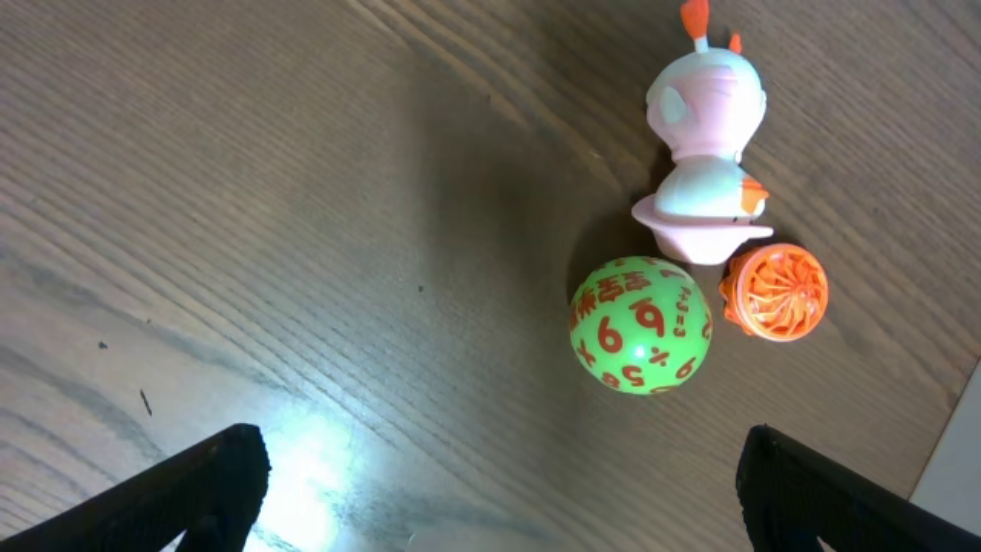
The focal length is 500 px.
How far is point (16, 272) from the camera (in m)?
0.237
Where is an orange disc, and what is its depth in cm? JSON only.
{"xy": [774, 284], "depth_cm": 26.1}
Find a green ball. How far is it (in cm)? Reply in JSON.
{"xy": [641, 315], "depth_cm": 21.1}
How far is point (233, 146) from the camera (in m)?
0.250
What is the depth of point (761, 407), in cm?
28.6
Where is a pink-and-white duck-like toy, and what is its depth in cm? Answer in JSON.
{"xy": [707, 97], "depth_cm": 23.4}
